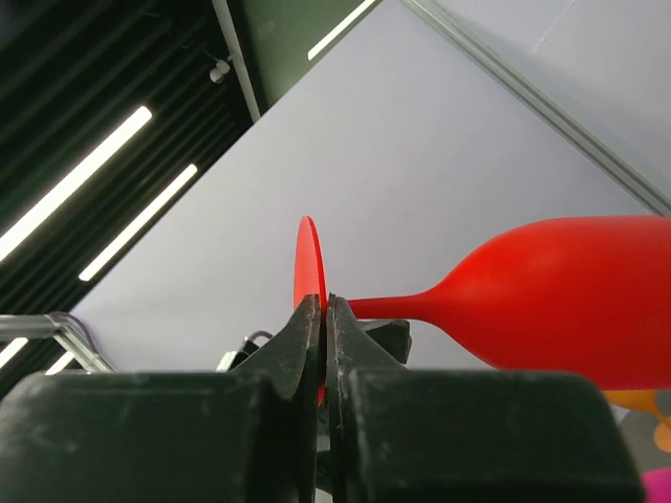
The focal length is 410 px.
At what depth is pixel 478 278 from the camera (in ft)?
0.543

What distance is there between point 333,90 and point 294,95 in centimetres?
8.7

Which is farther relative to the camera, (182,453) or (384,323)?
(384,323)

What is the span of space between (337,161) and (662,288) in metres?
0.751

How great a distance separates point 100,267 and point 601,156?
2.311 meters

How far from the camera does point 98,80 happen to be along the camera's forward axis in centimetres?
150.4

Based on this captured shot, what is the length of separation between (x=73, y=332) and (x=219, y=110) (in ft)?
5.481

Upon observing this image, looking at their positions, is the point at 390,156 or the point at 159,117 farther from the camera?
the point at 159,117

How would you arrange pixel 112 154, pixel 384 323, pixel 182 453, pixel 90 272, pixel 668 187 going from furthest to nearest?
1. pixel 90 272
2. pixel 112 154
3. pixel 668 187
4. pixel 384 323
5. pixel 182 453

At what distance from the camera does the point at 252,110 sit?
2.191 m

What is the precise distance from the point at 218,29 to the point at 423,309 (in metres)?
1.916

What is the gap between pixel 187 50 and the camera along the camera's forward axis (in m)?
1.703

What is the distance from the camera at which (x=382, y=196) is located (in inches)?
33.80

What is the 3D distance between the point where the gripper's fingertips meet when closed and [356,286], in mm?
689

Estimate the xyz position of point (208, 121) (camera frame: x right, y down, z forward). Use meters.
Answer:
(-0.622, -0.691, 2.095)

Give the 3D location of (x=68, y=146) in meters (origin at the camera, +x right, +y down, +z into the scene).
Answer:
(-1.017, -0.429, 1.588)

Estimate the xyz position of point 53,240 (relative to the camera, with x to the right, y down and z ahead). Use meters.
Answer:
(-1.318, -0.075, 1.948)

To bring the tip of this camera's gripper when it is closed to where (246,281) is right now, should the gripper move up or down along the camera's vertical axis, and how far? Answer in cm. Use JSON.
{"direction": "down", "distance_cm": 3.3}

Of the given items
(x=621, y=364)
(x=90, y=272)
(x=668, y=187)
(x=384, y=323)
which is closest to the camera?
(x=621, y=364)

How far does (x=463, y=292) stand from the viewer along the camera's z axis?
0.540 feet

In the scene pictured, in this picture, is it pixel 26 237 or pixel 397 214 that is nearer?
pixel 397 214

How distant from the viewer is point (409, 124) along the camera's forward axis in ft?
2.885

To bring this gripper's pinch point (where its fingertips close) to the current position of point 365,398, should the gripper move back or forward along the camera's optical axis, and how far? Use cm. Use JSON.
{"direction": "back", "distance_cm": 10.9}

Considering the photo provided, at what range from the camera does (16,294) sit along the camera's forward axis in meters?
1.955

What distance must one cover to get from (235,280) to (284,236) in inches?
5.25

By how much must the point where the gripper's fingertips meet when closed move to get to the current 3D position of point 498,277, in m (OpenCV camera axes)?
(0.069, -0.010, 0.012)

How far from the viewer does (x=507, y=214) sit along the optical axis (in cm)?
86.0
